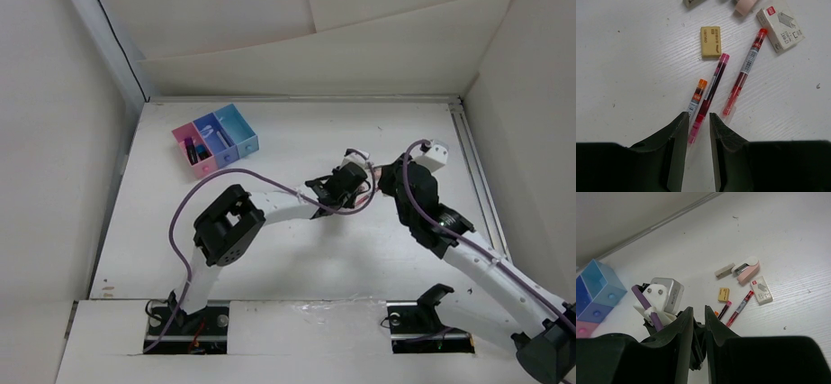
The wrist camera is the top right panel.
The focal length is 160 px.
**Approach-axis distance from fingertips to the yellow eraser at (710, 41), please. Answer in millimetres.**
76 millimetres

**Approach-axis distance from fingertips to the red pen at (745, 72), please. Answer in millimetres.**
55 millimetres

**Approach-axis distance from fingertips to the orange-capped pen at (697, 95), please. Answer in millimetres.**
34 millimetres

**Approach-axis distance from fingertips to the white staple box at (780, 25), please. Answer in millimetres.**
94 millimetres

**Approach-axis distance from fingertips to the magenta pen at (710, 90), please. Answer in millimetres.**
39 millimetres

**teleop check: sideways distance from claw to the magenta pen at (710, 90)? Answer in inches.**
0.5 inches right

